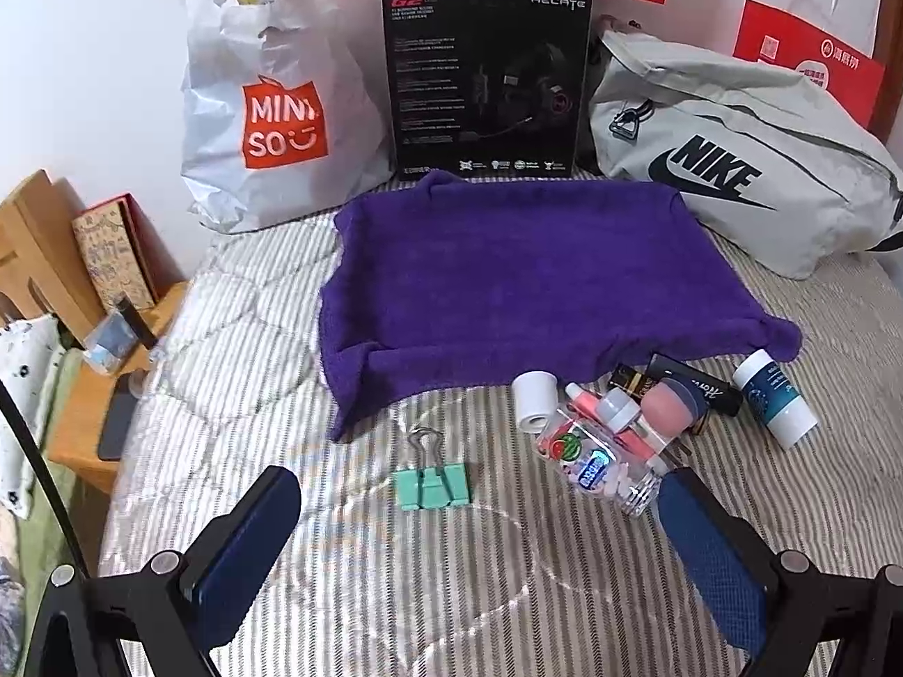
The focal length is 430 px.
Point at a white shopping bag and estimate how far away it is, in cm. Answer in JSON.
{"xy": [284, 126], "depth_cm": 32.6}
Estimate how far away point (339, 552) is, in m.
0.228
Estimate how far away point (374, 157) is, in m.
0.440
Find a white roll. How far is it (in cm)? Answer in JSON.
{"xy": [535, 391], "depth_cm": 27.1}
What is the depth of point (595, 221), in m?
0.418
